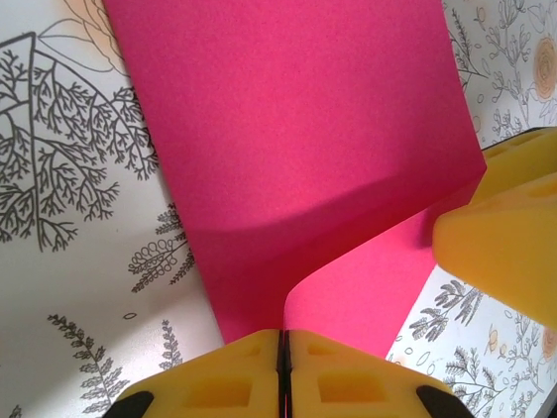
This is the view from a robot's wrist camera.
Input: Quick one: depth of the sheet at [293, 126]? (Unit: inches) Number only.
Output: 4.5
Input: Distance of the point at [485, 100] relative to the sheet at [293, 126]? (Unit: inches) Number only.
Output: 5.6
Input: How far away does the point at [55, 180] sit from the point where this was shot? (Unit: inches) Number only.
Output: 3.5
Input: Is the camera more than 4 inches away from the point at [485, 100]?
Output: yes
